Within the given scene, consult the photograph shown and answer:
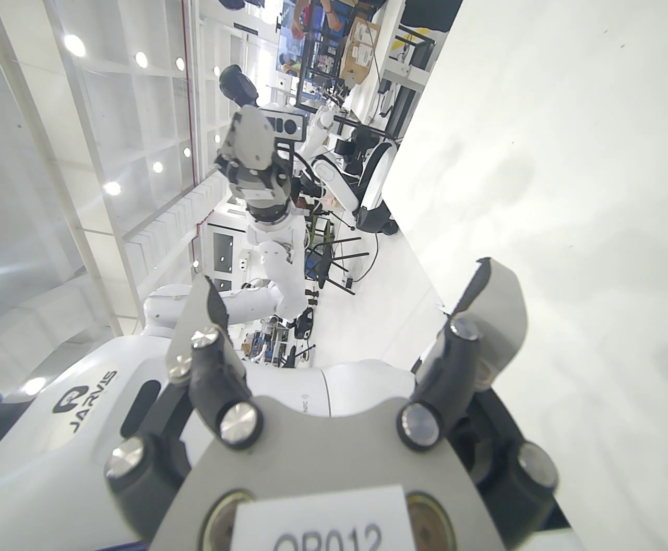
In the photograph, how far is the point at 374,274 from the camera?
7.905 feet

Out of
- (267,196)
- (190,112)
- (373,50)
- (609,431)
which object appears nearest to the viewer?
(609,431)

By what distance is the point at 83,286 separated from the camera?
3.595 m

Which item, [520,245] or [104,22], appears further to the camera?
[104,22]

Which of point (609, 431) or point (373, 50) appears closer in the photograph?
point (609, 431)

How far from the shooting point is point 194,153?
16.909ft

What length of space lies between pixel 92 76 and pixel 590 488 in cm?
520.6

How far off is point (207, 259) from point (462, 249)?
6354 millimetres

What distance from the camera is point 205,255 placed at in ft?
18.665

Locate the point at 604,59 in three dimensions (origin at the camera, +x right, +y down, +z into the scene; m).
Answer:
(0.218, -0.168, 0.190)

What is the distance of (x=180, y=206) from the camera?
4.776 meters

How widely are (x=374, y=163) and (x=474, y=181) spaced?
1797 mm

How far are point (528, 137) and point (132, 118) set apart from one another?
213.45 inches

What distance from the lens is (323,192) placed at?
267.3 cm

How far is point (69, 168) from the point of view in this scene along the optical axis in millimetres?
2915

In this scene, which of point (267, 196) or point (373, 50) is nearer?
point (267, 196)

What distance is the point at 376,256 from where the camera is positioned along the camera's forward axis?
243.7 centimetres

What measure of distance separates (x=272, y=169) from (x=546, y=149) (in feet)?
0.904

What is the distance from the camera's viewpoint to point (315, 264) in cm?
273.9

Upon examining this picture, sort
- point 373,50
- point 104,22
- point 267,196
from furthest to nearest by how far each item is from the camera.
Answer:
point 104,22, point 373,50, point 267,196

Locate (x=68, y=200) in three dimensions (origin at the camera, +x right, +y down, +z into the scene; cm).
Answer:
(-359.1, -85.3, 306.4)

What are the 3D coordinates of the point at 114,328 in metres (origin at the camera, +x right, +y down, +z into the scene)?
(-4.035, 1.160, 4.169)

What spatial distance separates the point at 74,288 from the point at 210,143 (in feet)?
13.012
